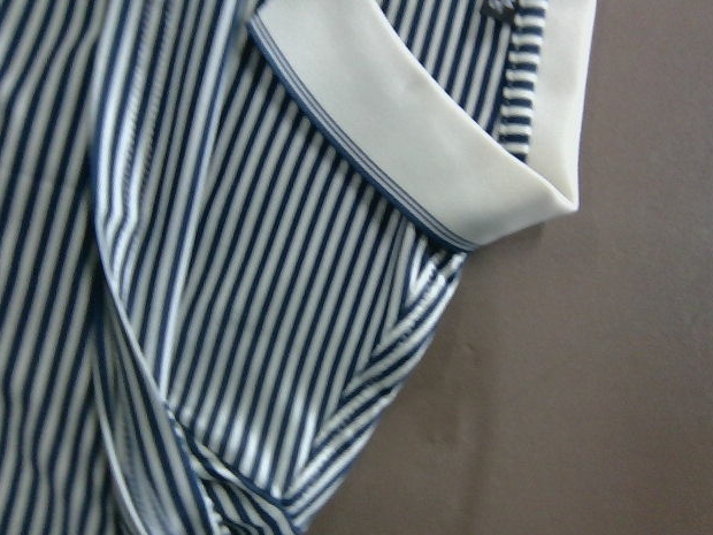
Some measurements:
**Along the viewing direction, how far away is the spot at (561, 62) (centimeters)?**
19.6 cm.

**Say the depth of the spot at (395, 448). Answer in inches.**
7.8 in.

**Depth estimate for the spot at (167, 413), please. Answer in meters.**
0.180 m.

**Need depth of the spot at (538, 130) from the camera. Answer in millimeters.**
191 mm.

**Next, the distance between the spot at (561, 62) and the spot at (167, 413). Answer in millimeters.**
188 mm.

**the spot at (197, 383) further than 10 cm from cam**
Yes.

